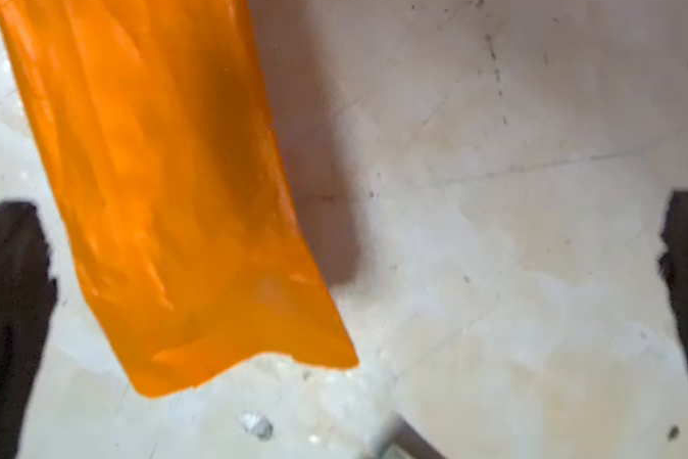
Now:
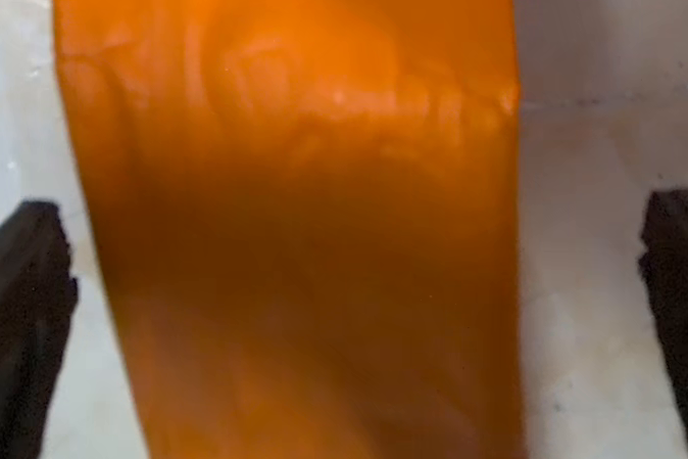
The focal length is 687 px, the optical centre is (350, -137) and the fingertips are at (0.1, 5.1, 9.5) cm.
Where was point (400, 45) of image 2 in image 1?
out of view
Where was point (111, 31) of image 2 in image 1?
out of view
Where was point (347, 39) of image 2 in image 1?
out of view
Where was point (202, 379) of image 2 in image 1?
[89, 156]
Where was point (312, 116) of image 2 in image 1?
out of view
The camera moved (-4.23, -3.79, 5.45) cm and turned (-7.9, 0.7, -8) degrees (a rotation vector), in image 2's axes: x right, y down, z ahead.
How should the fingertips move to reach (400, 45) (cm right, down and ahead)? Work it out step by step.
In image 1: out of view, so can't triangulate
Depth ≈ 7.9 cm
Right of the camera = (x − centre x) × depth / focal length = (400 − 350) × 7.9 / 687 = 0.6 cm
Down from the camera = (y − centre y) × depth / focal length = (45 − (-137)) × 7.9 / 687 = 2.1 cm
From the fingertips = (right, down, depth) − fingertips = (0.6, 2.1, 7.9) − (0.1, 5.1, 9.5) = (0.5, -3.0, -1.6) cm
If I closed now, would that point be between the fingertips? no
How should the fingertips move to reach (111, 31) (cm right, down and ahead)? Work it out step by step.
In image 1: out of view, so can't triangulate
Depth ≈ 8.4 cm
Right of the camera ≈ -2.9 cm
Down from the camera ≈ 1.9 cm
From the fingertips = (right, down, depth) − fingertips = (-2.9, 1.9, 8.4) − (0.1, 5.1, 9.5) = (-3.0, -3.2, -1.1) cm
If I closed now, would that point be between the fingertips? no
